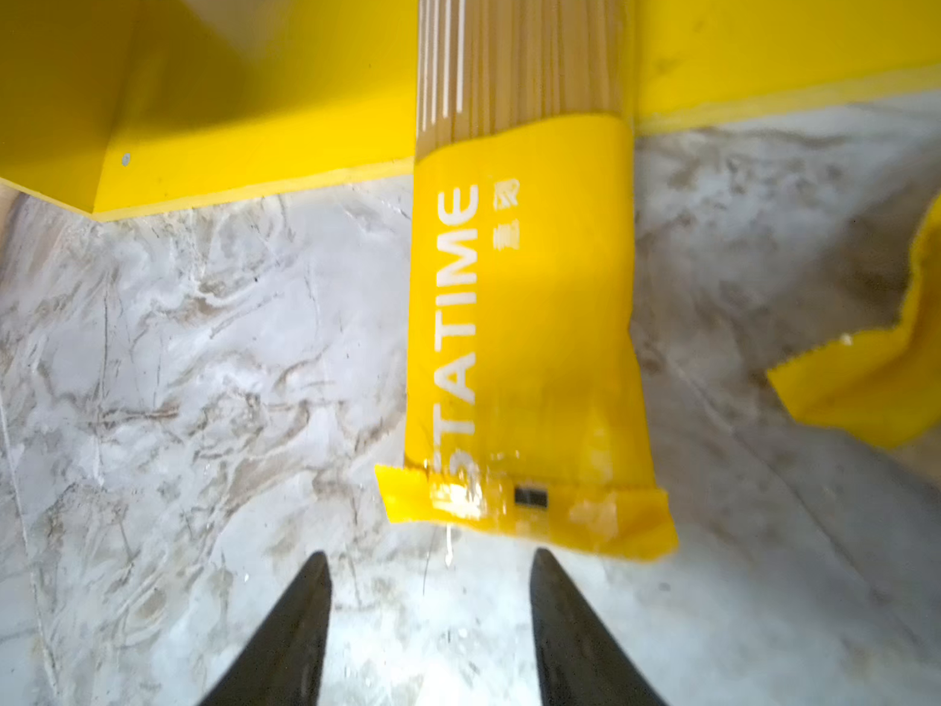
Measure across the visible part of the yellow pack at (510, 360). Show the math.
True span ~ 12.1 cm
Opposite edges: (486, 138), (530, 537)
Span in pixels = sqrt((530 - 486)**2 + (537 - 138)**2) = 401 px
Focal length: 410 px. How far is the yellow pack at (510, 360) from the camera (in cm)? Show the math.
Distance = focal length * true span / span in pixels = 410 * 12.1 / 401 = 12.4 cm
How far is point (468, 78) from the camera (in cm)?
14.4
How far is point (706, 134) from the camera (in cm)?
14.3
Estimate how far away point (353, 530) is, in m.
0.18
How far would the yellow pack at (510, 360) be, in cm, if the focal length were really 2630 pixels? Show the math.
Distance = focal length * true span / span in pixels = 2630 * 12.1 / 401 = 79.4 cm
